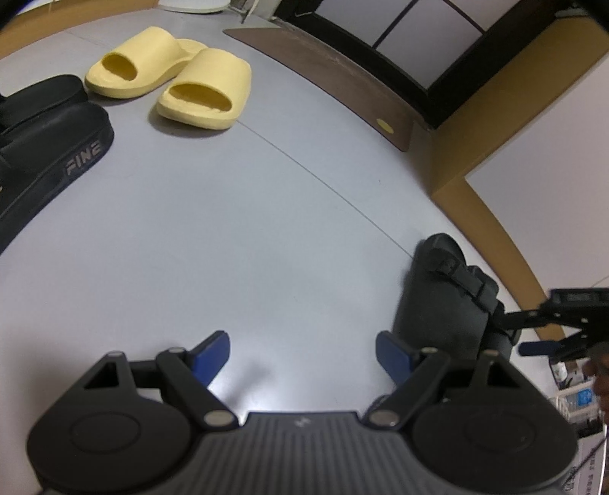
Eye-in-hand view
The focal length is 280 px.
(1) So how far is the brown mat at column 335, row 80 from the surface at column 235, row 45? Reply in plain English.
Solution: The real-world distance between the brown mat at column 335, row 80 and the surface at column 235, row 45 is approximately 28 cm.
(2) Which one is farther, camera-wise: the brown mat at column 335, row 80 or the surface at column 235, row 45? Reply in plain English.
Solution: Of the brown mat at column 335, row 80 and the surface at column 235, row 45, the more remote from the camera is the brown mat at column 335, row 80.
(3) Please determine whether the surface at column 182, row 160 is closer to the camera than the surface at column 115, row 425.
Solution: No
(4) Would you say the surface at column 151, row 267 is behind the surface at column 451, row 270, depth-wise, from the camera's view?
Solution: No
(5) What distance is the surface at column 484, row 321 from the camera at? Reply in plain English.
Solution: The surface at column 484, row 321 sits 30 cm from the camera.
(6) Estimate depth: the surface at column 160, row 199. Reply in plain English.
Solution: The range from the camera to the surface at column 160, row 199 is 25 cm.
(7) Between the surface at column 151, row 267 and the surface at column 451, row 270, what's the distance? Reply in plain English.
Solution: The distance from the surface at column 151, row 267 to the surface at column 451, row 270 is 34 cm.
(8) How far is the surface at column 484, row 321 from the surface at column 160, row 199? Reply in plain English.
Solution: The estimated distance from the surface at column 160, row 199 to the surface at column 484, row 321 is 40 cm.
